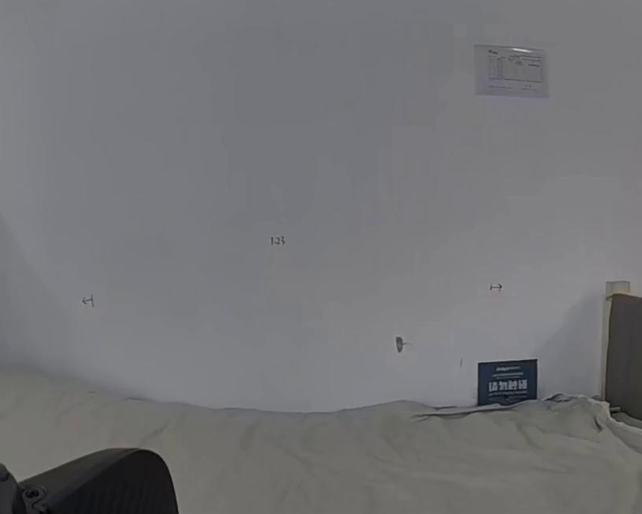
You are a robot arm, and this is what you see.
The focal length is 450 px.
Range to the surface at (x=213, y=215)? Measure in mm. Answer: 1293
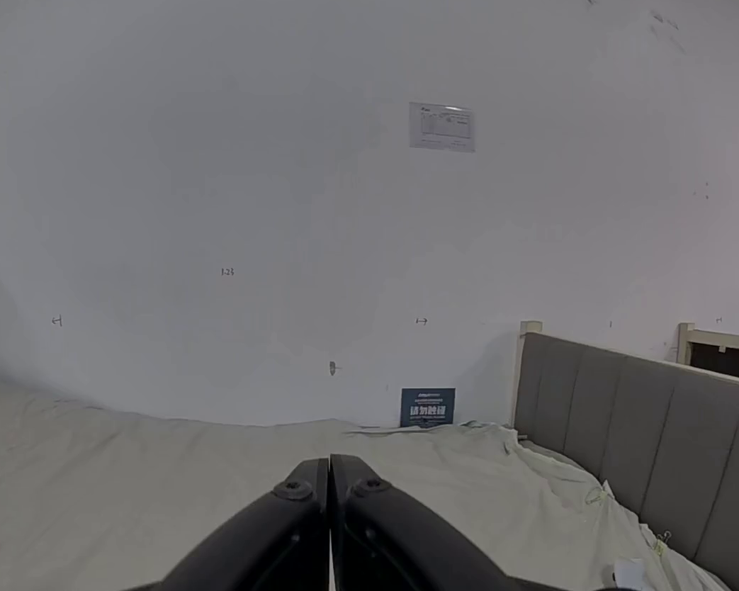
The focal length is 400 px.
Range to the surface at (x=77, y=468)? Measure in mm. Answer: 662
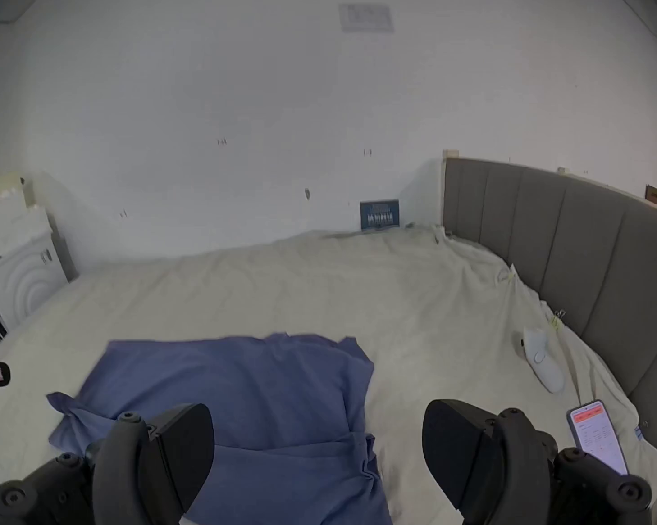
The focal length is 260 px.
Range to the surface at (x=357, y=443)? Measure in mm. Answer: 272
